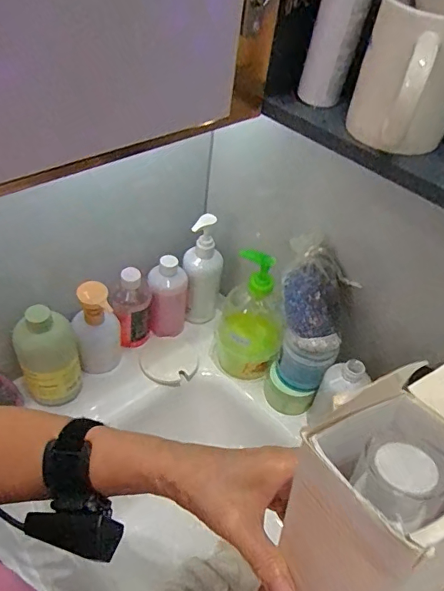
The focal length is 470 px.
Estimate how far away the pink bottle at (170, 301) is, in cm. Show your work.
Edge pixels: (167, 254), (167, 337)
Actual span: about 12.0 cm
Span in the image = 337 - 254 = 83 px
Distance = focal length * actual span / span in the image = 470 * 12.0 / 83 = 68.0 cm
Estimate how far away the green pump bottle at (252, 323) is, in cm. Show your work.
Edge pixels: (267, 254), (236, 379)
Actual span: about 17.5 cm
Span in the image = sqrt((267 - 236)^2 + (379 - 254)^2) = 129 px
Distance = focal length * actual span / span in the image = 470 * 17.5 / 129 = 63.8 cm
